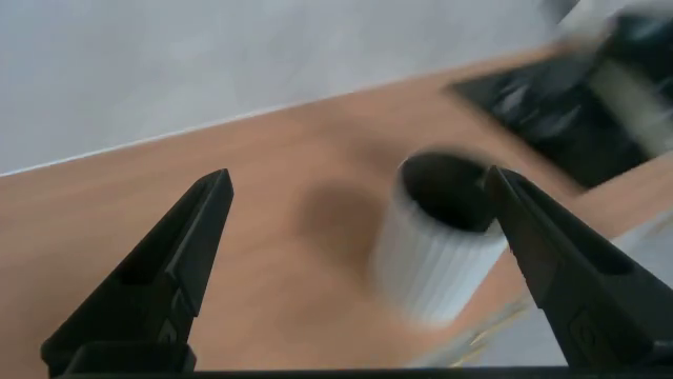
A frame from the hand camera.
nearer item, the holder at (x=436, y=247) vs the surface at (x=551, y=85):
the holder at (x=436, y=247)
measured depth of the surface at (x=527, y=53):
116.9 cm
nearer of the surface at (x=607, y=166) and the surface at (x=473, y=40):
the surface at (x=607, y=166)
depth difference (the surface at (x=309, y=32) farther than the surface at (x=18, y=80)):
19.4 cm
range the holder at (x=436, y=247) to the surface at (x=309, y=32):
56.7 cm
the surface at (x=109, y=226) depth:
57.2 cm
point-to-point distance the surface at (x=18, y=80)–the surface at (x=607, y=166):
120.8 cm
Distance (the surface at (x=109, y=226), the surface at (x=527, y=53)):
132.6 cm
